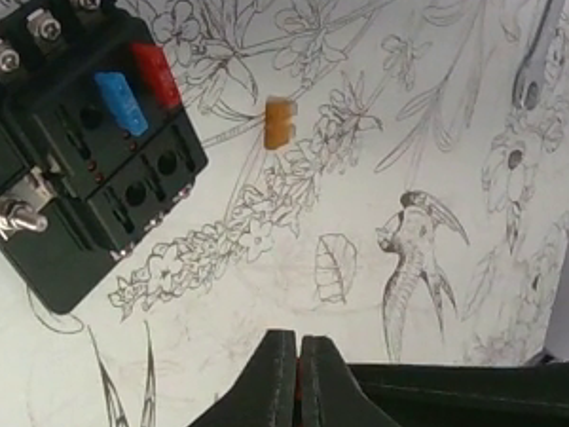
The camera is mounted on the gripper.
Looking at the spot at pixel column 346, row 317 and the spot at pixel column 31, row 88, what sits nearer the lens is the spot at pixel column 31, row 88.
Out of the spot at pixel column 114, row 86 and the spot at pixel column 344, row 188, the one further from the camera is the spot at pixel column 344, row 188.
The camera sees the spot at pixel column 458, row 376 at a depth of 146 mm.
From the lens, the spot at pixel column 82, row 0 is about 214 mm away.
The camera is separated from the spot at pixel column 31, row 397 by 245 mm.
